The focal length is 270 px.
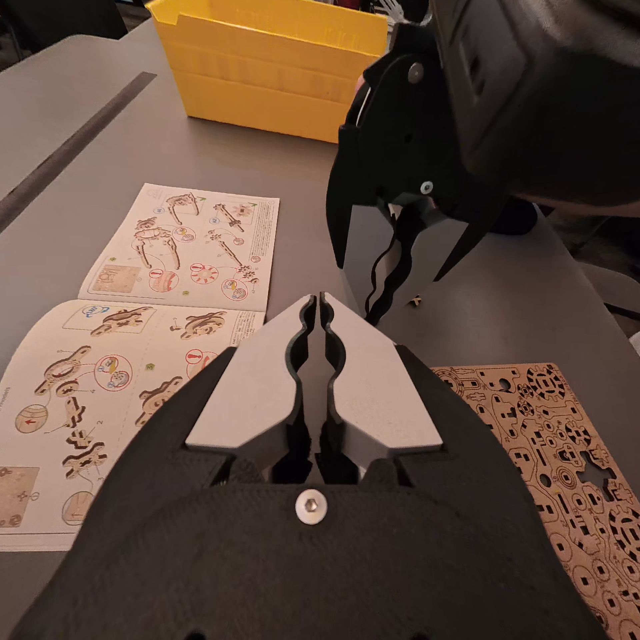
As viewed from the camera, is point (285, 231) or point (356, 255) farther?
point (285, 231)

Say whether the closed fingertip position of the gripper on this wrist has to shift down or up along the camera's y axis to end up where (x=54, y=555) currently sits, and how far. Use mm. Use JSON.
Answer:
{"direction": "down", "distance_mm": 128}

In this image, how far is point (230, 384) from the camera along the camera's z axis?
81 mm

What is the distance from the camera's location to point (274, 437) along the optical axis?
0.225ft

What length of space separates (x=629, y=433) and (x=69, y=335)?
0.40 metres

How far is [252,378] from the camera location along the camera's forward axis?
83 mm

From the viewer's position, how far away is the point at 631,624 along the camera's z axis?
14.3 cm

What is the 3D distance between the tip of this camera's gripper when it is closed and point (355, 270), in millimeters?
31

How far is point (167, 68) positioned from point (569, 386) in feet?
2.31

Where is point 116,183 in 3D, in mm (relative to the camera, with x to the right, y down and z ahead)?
(-211, -142, 279)

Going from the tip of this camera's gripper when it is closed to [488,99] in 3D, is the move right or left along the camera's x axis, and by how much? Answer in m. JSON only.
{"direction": "right", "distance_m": 0.031}

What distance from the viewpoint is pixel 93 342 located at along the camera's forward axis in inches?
6.66

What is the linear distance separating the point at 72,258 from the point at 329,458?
0.26m

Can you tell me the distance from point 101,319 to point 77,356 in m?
0.03

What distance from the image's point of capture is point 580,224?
1688 mm

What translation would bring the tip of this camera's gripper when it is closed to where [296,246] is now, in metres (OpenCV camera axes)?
(-0.023, -0.059, 0.114)

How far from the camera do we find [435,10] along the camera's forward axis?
0.271 ft

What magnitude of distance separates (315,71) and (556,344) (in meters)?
0.39

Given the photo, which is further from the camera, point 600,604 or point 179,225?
point 179,225

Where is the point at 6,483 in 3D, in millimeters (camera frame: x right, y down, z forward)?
(-159, 83, 136)

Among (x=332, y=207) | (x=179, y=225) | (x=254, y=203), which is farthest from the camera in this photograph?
(x=254, y=203)

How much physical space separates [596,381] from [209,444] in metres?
0.31

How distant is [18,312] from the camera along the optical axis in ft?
0.63

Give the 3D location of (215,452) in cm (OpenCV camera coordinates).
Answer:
(-2.5, 3.2, 6.4)

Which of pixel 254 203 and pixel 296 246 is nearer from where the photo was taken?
pixel 296 246

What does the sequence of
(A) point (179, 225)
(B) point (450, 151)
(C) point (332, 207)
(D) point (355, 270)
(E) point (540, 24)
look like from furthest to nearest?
1. (A) point (179, 225)
2. (D) point (355, 270)
3. (C) point (332, 207)
4. (B) point (450, 151)
5. (E) point (540, 24)

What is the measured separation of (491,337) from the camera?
238 millimetres
